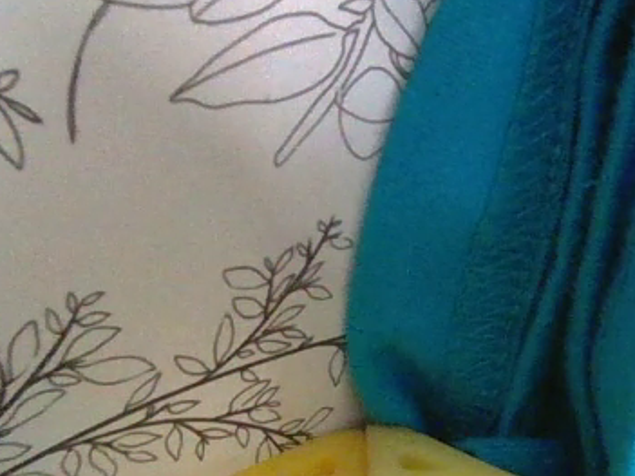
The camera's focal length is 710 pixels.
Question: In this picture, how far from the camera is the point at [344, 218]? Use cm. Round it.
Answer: 8 cm

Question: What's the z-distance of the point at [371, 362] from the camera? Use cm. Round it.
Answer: 9 cm

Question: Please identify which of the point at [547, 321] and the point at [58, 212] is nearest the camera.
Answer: the point at [58, 212]

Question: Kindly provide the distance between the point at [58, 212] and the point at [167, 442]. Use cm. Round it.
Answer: 3 cm

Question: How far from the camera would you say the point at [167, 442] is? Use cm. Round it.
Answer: 8 cm

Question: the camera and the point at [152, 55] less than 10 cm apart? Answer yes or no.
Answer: yes

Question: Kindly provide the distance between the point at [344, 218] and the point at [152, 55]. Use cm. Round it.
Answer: 3 cm

